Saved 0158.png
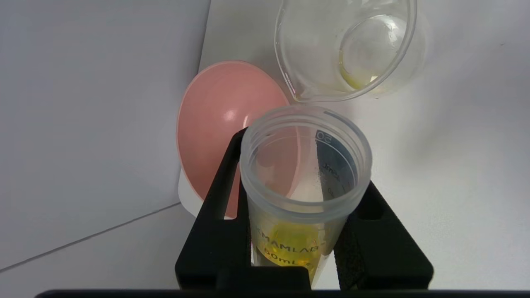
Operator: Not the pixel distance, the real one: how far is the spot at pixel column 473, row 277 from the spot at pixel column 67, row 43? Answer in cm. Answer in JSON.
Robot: {"result_cm": 40.5}
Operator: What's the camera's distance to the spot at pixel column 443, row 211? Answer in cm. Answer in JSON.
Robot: {"result_cm": 23.1}
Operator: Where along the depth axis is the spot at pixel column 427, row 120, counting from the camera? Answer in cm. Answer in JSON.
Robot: {"result_cm": 22.9}
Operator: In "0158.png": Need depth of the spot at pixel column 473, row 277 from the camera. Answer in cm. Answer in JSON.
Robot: {"result_cm": 22.4}
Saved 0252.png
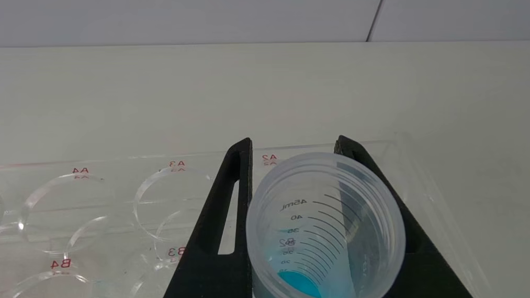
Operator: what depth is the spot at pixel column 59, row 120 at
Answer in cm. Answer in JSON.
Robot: {"result_cm": 24.8}
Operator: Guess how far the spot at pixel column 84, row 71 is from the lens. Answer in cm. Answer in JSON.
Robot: {"result_cm": 28.2}
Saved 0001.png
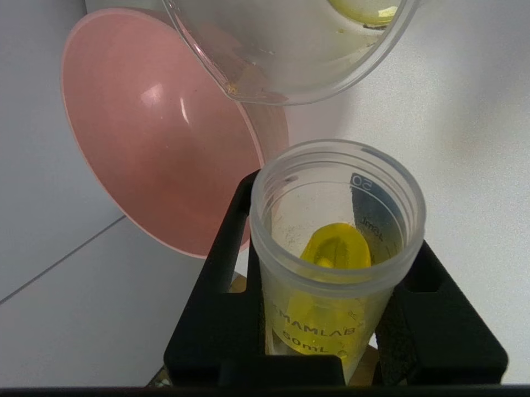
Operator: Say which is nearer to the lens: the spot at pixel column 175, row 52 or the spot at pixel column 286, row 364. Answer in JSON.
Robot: {"result": "spot at pixel column 286, row 364"}
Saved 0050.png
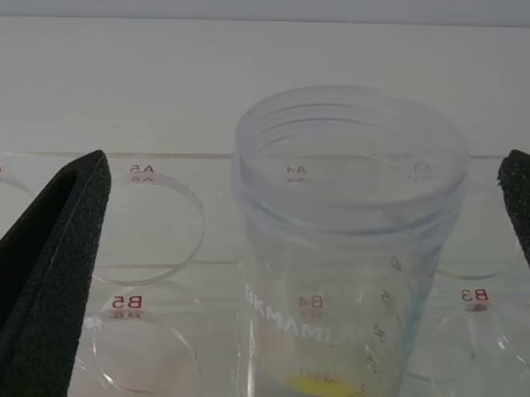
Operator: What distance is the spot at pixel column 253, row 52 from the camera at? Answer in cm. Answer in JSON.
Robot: {"result_cm": 40.5}
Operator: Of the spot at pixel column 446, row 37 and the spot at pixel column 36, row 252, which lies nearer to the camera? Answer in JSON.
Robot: {"result": "spot at pixel column 36, row 252"}
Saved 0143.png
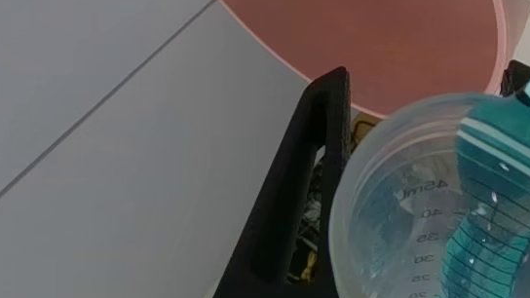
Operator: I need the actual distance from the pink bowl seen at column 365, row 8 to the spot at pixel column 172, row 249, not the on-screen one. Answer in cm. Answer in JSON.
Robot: {"result_cm": 39.3}
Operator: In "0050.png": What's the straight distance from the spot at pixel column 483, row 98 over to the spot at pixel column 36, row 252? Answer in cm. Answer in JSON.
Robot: {"result_cm": 36.2}
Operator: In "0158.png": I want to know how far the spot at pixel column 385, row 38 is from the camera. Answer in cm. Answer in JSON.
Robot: {"result_cm": 23.5}
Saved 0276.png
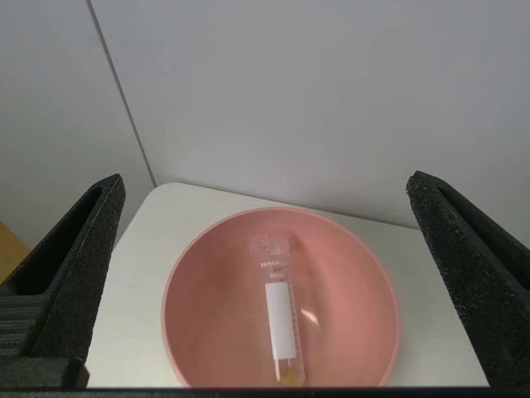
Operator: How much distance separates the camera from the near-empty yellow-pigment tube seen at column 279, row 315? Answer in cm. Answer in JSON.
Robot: {"result_cm": 25.0}
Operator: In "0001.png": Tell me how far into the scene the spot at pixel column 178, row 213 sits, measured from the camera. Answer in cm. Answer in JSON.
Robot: {"result_cm": 26.4}
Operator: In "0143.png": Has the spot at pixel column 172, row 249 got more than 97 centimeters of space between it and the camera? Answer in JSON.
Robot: {"result": false}
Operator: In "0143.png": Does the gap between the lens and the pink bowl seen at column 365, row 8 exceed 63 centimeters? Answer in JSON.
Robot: {"result": false}
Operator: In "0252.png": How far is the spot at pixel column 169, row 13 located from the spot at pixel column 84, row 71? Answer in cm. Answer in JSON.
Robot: {"result_cm": 8.6}
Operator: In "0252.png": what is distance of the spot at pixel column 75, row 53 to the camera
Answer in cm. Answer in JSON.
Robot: {"result_cm": 29.4}
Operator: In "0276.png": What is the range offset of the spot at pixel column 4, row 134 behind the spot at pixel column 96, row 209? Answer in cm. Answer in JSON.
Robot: {"result_cm": 33.2}
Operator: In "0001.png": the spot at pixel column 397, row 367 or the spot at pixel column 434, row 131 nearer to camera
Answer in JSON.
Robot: {"result": "spot at pixel column 397, row 367"}
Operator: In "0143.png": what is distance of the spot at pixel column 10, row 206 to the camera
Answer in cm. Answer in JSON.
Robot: {"result_cm": 39.5}
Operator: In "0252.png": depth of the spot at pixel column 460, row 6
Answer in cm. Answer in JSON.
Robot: {"result_cm": 33.6}
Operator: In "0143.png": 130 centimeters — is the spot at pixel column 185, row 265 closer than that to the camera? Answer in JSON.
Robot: {"result": true}
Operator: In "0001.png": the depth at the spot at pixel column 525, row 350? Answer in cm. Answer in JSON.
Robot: {"result_cm": 24.1}
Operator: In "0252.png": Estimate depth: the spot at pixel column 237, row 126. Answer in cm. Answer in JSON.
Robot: {"result_cm": 25.7}
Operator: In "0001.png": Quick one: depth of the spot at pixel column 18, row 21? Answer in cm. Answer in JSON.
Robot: {"result_cm": 24.5}
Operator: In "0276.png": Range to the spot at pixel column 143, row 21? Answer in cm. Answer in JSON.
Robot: {"result_cm": 25.9}
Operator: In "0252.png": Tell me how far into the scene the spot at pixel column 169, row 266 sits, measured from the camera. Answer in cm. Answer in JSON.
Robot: {"result_cm": 18.4}
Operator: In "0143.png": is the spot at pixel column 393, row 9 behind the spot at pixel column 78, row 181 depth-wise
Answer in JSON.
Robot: {"result": false}
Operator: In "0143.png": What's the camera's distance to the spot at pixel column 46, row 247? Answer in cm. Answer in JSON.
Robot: {"result_cm": 44.7}
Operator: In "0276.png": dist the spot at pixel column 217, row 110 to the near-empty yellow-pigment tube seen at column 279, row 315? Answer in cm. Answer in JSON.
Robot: {"result_cm": 17.6}
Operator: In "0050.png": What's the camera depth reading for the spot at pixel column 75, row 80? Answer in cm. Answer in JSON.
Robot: {"result_cm": 37.5}
